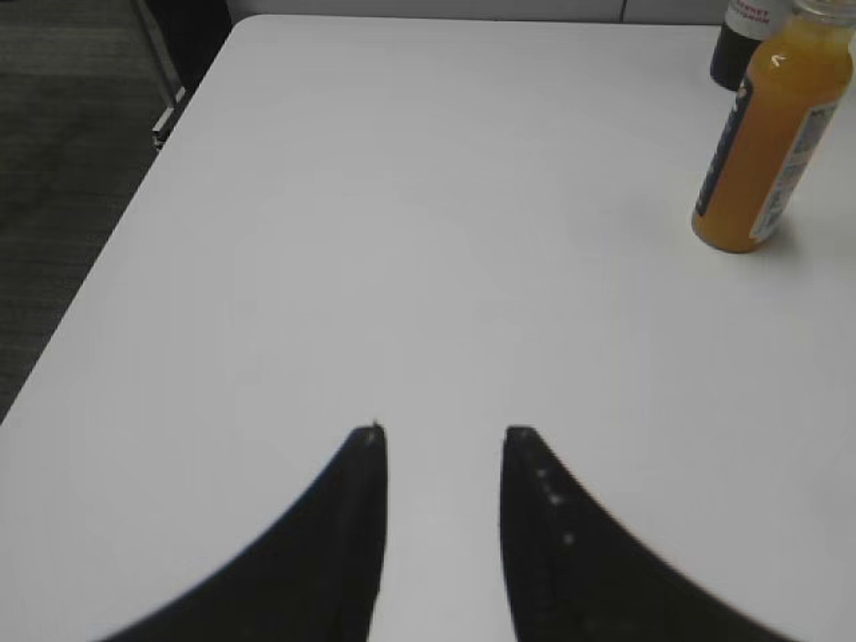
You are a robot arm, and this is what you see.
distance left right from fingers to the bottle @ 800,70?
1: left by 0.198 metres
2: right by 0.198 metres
2
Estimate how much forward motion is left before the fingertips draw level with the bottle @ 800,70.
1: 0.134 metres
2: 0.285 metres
2
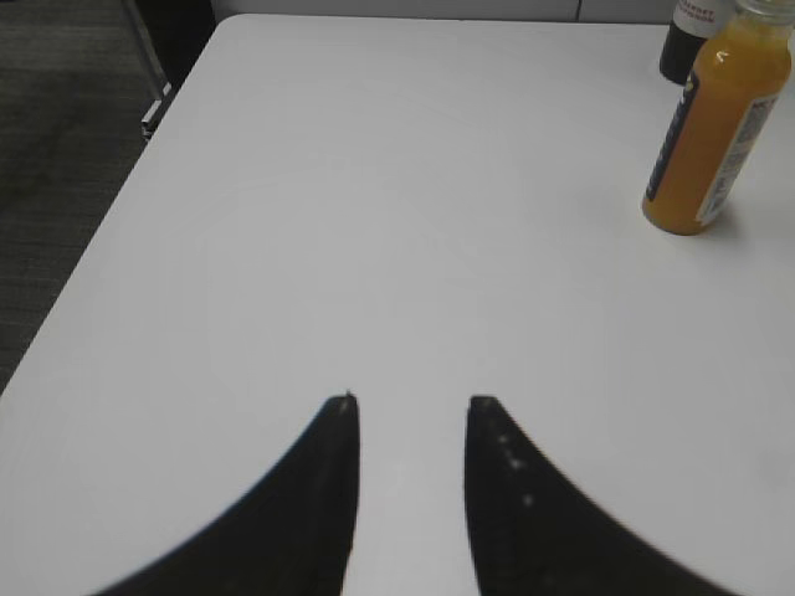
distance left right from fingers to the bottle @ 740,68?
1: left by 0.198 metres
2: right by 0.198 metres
2
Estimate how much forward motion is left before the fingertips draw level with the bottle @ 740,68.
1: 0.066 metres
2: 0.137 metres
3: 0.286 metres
3
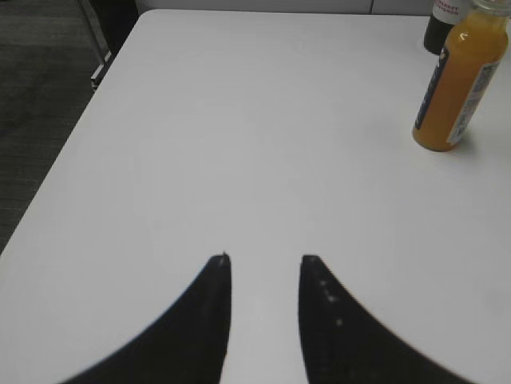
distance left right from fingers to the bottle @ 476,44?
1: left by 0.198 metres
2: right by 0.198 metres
2
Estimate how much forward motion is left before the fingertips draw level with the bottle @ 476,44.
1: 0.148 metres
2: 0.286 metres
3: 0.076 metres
2
